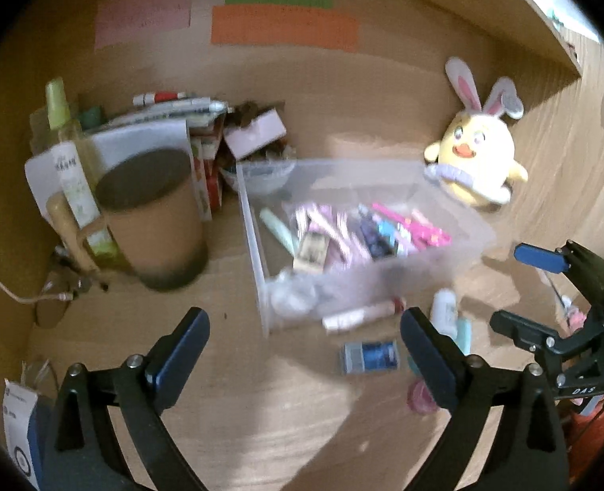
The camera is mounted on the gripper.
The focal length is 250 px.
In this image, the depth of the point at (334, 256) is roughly 21.8 centimeters.
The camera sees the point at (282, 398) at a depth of 16.0 centimeters.
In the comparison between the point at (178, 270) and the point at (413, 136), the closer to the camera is the point at (178, 270).
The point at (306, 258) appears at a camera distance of 19.0 centimeters.
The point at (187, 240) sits 19.9 centimeters from the camera.
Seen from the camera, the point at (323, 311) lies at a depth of 19.9 centimeters.
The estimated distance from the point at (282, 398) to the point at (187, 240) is 15.3 centimeters.
